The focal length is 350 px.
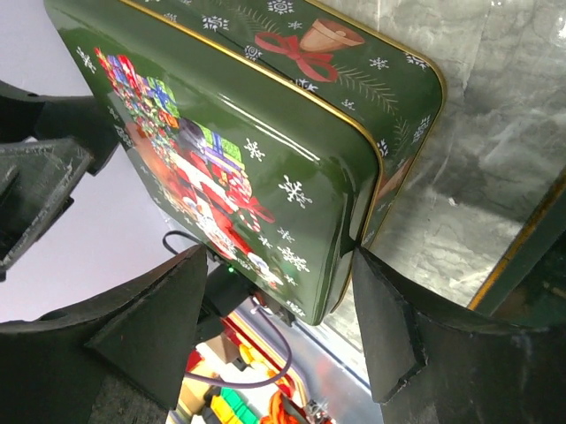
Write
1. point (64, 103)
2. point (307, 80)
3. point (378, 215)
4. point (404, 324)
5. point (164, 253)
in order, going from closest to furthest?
point (404, 324), point (307, 80), point (378, 215), point (64, 103), point (164, 253)

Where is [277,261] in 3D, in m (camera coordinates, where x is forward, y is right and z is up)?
(0.176, -0.006, -0.026)

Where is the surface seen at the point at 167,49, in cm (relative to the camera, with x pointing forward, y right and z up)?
(11.9, -4.2, 5.6)

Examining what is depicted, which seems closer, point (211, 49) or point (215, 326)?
point (211, 49)

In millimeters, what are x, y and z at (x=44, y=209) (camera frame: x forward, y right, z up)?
(184, -132, 0)

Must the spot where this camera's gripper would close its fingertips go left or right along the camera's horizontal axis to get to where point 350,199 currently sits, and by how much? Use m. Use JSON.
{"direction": "right", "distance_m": 0.024}

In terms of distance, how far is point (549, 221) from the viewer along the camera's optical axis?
0.395 ft

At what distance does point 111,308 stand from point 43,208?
0.141 metres

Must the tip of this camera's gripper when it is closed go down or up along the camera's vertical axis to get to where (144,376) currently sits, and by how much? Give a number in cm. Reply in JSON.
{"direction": "down", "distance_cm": 2.3}

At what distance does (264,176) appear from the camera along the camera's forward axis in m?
0.124

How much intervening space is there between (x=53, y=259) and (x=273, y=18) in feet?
2.109

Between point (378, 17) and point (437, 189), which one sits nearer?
point (378, 17)

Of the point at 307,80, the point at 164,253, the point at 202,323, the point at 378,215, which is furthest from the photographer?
the point at 164,253

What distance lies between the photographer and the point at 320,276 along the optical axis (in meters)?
0.150

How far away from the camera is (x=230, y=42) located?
0.118 meters

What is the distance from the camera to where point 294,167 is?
4.24 inches

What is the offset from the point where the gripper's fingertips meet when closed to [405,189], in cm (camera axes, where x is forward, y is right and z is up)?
(1.8, 6.1, 2.9)

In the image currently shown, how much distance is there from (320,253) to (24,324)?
3.71 inches

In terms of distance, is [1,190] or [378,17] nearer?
[378,17]

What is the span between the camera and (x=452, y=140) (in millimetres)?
133

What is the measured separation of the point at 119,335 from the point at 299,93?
3.19 inches

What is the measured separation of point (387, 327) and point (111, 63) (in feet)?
0.486

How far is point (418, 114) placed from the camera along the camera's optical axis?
11.1cm

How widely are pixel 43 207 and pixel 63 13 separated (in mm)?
98

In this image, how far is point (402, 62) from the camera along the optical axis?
0.116 meters

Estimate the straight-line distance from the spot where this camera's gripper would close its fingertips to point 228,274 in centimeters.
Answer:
34.6

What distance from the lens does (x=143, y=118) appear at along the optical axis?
0.165 m
